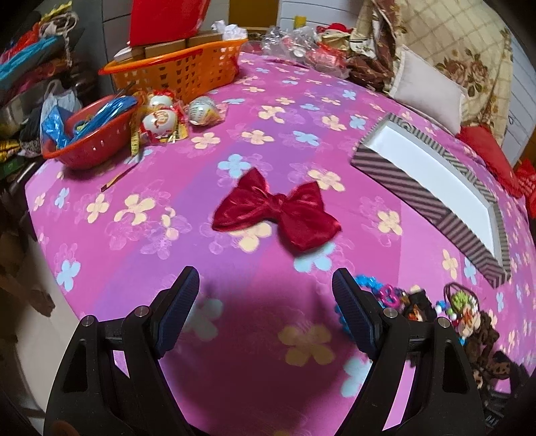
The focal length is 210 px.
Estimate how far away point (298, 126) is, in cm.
30.3
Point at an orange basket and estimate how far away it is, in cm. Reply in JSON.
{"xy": [181, 68], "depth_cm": 25.9}
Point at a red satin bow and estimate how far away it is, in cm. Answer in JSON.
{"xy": [276, 209], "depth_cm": 17.7}
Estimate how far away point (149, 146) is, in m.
0.251
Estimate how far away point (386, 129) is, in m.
0.340
